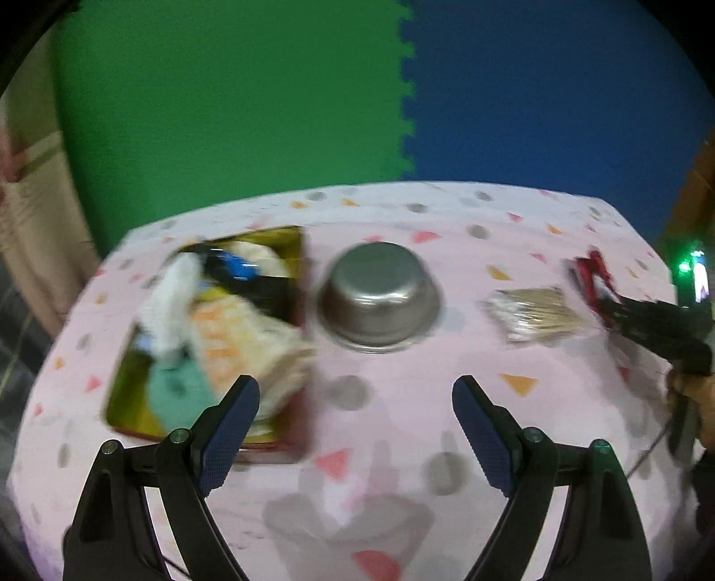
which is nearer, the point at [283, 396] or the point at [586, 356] The point at [283, 396].
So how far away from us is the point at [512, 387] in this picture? 20.0 centimeters.
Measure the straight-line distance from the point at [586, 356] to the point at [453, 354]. 15.3 centimeters.
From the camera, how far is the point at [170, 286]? 18.4 centimeters.
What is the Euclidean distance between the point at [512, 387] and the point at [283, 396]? 18.2 centimeters.
